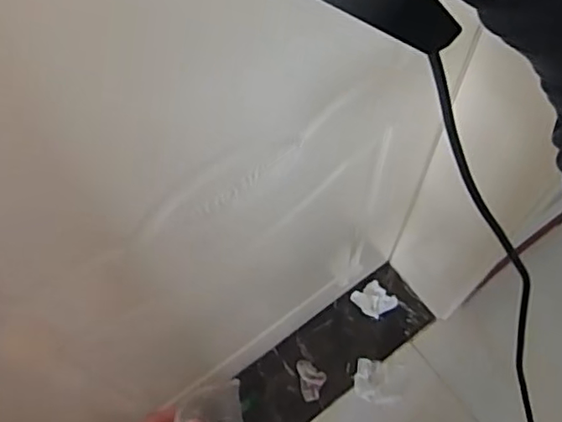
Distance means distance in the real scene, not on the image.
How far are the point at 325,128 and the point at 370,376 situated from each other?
909 millimetres

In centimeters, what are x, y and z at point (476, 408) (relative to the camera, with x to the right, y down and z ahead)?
(47.5, 48.0, 144.3)

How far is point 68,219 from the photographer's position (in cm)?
61.1

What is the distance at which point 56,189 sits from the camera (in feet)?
1.93

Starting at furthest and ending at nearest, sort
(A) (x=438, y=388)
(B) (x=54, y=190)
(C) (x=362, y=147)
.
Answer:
(A) (x=438, y=388), (C) (x=362, y=147), (B) (x=54, y=190)

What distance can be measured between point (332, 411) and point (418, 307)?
344 millimetres

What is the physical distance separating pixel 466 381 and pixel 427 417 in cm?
13.2

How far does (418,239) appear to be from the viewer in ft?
4.81

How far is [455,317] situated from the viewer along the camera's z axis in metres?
1.48

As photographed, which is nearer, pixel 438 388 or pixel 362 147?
pixel 362 147

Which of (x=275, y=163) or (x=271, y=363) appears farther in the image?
(x=271, y=363)

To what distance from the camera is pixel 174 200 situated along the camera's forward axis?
0.67 m

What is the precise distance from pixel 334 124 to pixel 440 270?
81.5 cm

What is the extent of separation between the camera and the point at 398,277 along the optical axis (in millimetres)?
1593

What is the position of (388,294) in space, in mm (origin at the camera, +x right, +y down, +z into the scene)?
(281, 218, 1574)

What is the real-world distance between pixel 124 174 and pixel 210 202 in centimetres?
12.4

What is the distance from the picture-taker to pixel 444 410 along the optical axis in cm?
148.1

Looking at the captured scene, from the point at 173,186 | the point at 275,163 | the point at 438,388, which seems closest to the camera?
the point at 173,186

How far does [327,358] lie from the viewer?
151.6 cm

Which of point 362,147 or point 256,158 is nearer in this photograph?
point 256,158

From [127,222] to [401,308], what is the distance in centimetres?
105.9

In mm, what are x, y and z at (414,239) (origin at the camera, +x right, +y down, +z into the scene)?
(326, 70, 1477)

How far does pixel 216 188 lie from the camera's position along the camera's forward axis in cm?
70.3
